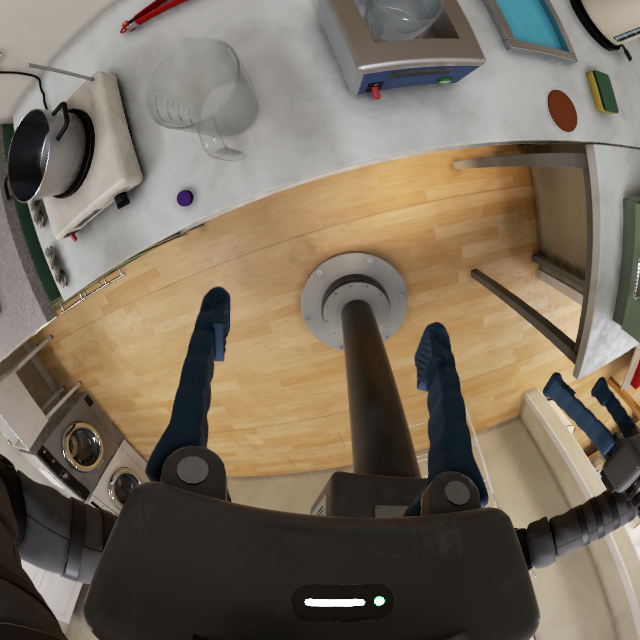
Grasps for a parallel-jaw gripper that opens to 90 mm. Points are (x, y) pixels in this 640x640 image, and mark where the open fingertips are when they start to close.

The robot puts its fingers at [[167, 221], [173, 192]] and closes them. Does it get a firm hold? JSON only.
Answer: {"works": false, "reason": "misses"}

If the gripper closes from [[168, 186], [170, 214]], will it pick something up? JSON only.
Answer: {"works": false, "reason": "misses"}

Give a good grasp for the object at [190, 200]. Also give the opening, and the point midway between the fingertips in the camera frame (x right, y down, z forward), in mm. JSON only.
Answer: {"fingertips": [[185, 183], [187, 212]], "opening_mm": 49, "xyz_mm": [-220, -201, 389]}

